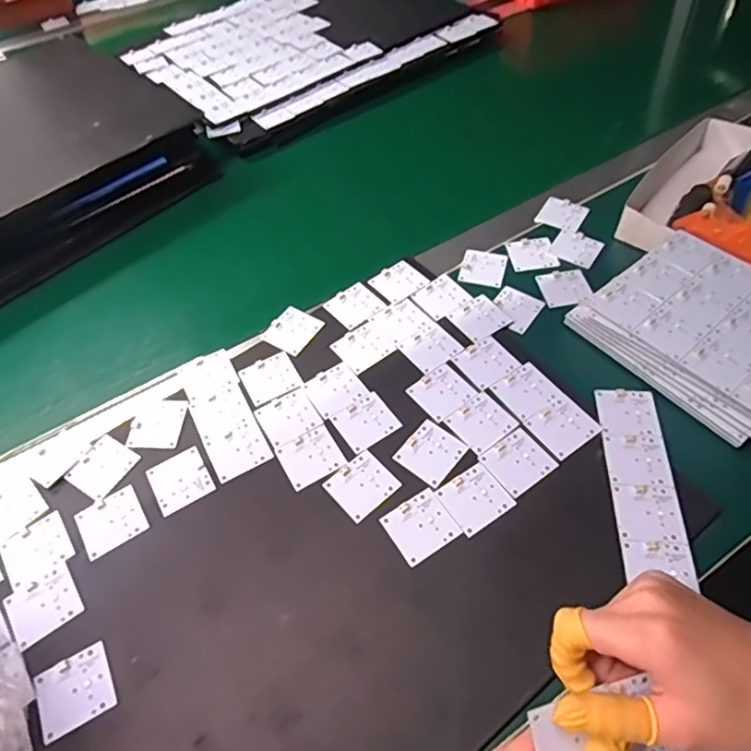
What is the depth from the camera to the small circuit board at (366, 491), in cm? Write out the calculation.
Edges: (339, 506), (384, 466)
True size parallel to the image plane ≈ 4.8 cm
Apparent size = sqrt((384 - 339)^2 + (506 - 466)^2) = 60 px
Focal length ≈ 570 px
Distance from the camera = focal length * true size / apparent size = 570 * 4.8 / 60 = 45.6 cm
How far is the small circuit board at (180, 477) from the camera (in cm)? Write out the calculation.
Edges: (153, 494), (206, 467)
True size parallel to the image plane ≈ 4.9 cm
Apparent size = sqrt((206 - 153)^2 + (494 - 467)^2) = 59 px
Distance from the camera = focal length * true size / apparent size = 570 * 4.9 / 59 = 47.3 cm
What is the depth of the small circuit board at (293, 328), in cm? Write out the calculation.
Edges: (306, 313), (279, 349)
True size parallel to the image plane ≈ 4.5 cm
Apparent size = sqrt((306 - 279)^2 + (349 - 313)^2) = 45 px
Distance from the camera = focal length * true size / apparent size = 570 * 4.5 / 45 = 57.0 cm
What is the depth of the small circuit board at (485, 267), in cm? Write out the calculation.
Edges: (459, 265), (504, 274)
True size parallel to the image plane ≈ 4.8 cm
Apparent size = sqrt((504 - 459)^2 + (274 - 265)^2) = 46 px
Distance from the camera = focal length * true size / apparent size = 570 * 4.8 / 46 = 59.5 cm
